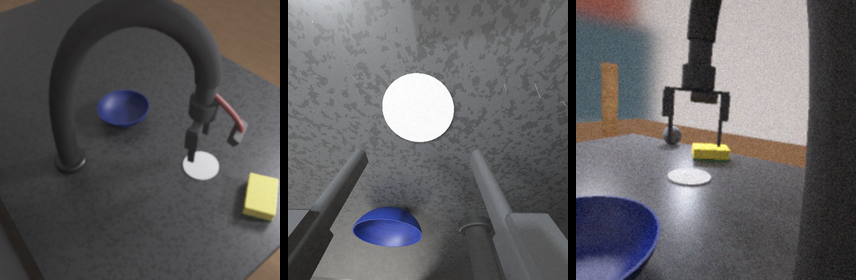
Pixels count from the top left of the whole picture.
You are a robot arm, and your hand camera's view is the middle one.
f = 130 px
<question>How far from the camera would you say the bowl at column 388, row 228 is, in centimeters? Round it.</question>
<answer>36 centimeters</answer>
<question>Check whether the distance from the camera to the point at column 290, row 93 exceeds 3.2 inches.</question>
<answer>yes</answer>
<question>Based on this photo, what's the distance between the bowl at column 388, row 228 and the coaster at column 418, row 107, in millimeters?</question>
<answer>365 millimeters</answer>
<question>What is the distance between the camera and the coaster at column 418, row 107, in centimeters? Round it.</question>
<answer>17 centimeters</answer>
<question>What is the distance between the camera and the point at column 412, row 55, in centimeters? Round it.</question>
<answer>14 centimeters</answer>
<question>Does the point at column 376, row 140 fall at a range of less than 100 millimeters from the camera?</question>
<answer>no</answer>
